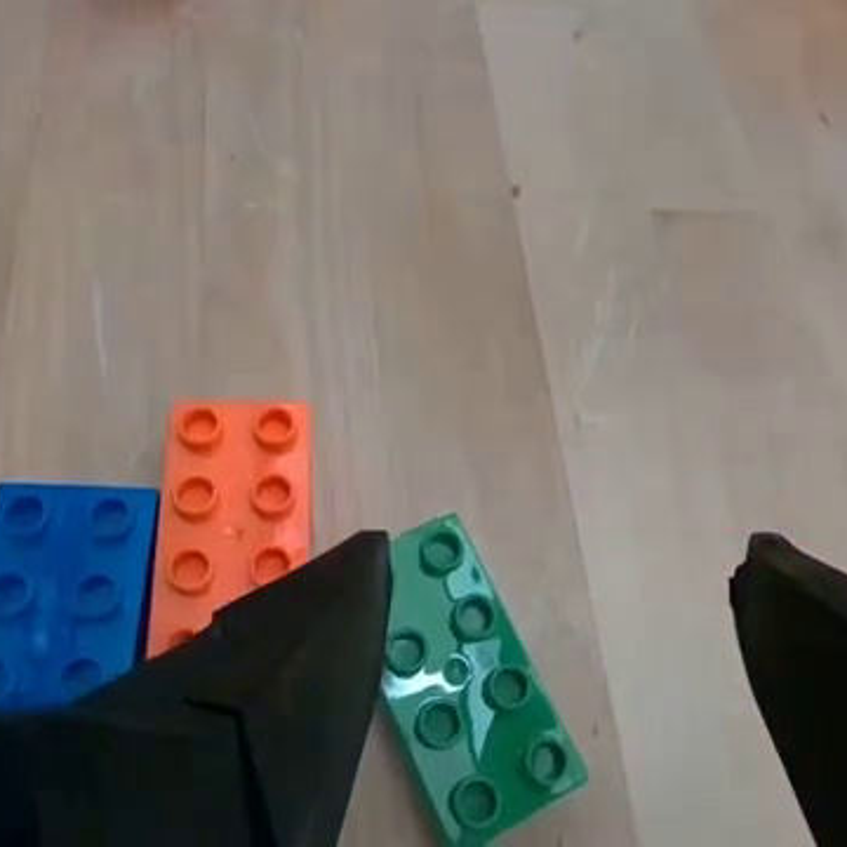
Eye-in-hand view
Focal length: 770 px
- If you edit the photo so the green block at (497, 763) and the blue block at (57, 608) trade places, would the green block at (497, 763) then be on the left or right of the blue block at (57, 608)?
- left
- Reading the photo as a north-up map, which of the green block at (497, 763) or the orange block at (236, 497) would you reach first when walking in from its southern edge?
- the green block
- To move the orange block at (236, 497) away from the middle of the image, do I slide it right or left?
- left
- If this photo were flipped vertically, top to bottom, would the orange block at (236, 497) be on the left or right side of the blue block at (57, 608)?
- right
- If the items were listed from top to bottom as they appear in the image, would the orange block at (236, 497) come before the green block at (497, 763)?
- yes
